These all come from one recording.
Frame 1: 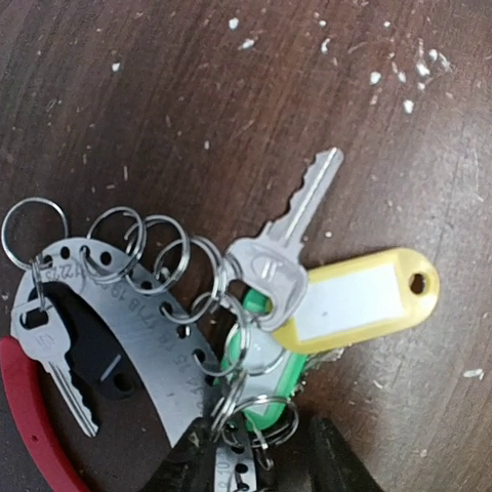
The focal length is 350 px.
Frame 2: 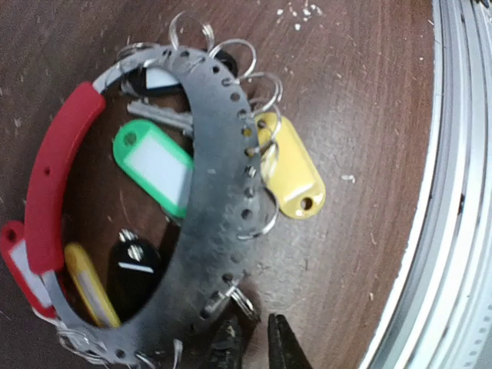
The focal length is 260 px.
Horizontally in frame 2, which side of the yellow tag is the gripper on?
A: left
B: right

B

